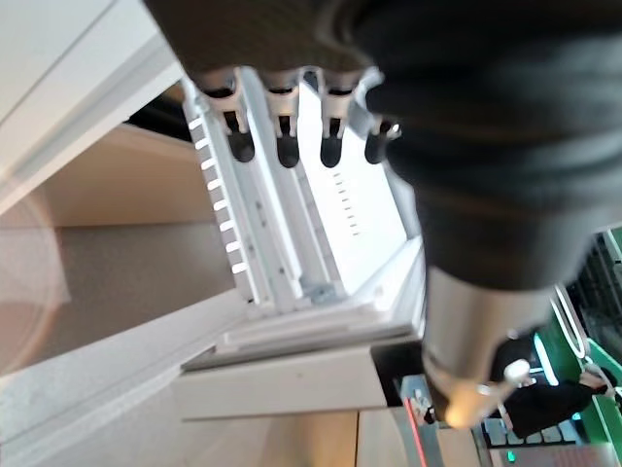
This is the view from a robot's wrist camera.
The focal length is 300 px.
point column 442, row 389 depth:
10 centimetres
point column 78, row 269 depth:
70 centimetres
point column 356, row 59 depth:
7 centimetres
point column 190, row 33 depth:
7 centimetres
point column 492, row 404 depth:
9 centimetres
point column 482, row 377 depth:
8 centimetres
